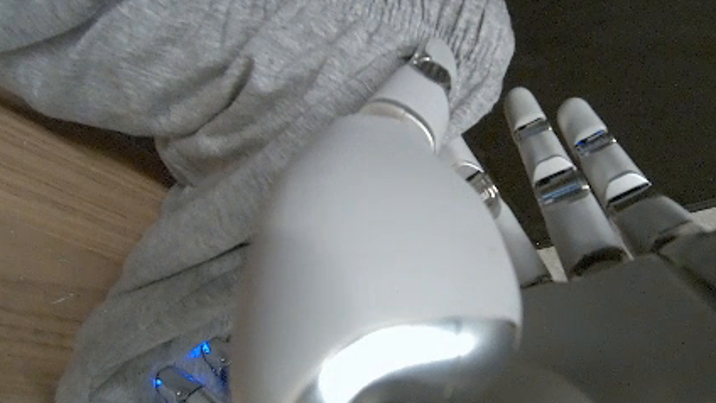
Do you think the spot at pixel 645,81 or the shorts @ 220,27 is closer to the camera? The shorts @ 220,27.
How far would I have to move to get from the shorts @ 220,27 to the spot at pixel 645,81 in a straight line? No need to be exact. About 53 centimeters.
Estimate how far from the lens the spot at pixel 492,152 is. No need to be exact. About 62 centimeters.
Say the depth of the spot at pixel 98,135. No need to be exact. About 26 centimeters.
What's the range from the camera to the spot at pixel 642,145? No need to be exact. About 54 centimeters.
